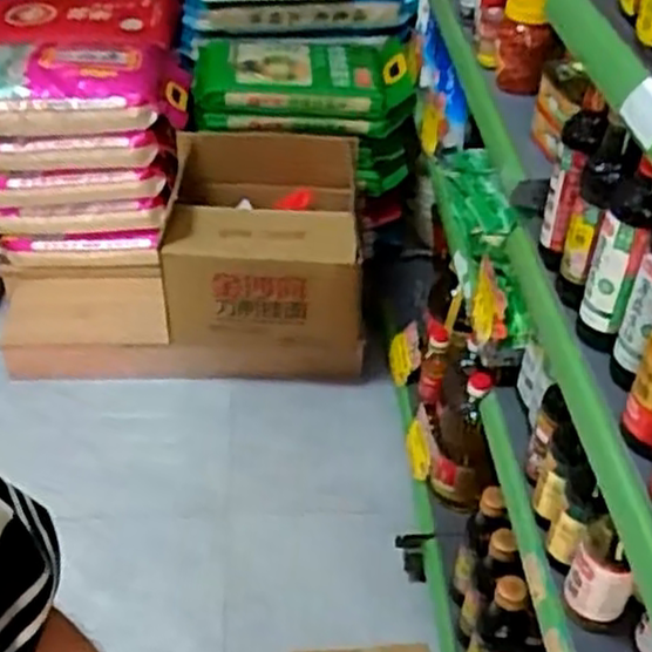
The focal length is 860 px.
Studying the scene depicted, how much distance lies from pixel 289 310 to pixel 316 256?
121 millimetres

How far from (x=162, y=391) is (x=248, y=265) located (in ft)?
1.39

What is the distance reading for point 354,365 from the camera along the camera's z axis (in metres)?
1.90

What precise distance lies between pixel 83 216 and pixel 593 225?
132.0 cm

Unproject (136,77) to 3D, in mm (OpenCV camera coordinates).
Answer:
(-395, -512, 1784)

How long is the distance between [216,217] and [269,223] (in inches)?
4.22

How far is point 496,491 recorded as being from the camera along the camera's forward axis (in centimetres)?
126.2

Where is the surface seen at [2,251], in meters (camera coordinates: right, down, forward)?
(-0.754, -0.172, 1.966)

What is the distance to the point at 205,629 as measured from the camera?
1536 mm

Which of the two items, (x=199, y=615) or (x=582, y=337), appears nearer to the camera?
(x=582, y=337)

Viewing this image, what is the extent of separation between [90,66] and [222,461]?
2.933 ft

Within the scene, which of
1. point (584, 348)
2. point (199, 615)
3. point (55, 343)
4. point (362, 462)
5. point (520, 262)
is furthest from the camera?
point (55, 343)

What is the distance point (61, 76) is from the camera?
5.547 ft

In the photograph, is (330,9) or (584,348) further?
(330,9)

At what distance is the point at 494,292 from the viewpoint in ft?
4.12

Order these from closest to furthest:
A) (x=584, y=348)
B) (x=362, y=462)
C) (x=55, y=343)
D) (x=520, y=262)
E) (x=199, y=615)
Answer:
(x=584, y=348) < (x=520, y=262) < (x=199, y=615) < (x=362, y=462) < (x=55, y=343)

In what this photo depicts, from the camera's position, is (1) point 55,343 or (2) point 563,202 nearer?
(2) point 563,202

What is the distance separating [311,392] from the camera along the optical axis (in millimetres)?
1922

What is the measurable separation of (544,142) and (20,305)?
52.31 inches

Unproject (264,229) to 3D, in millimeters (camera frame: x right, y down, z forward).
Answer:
(-127, -194, 1742)

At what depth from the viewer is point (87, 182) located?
1858mm

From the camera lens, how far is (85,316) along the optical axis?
6.461ft

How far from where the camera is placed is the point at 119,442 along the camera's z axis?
6.682 ft
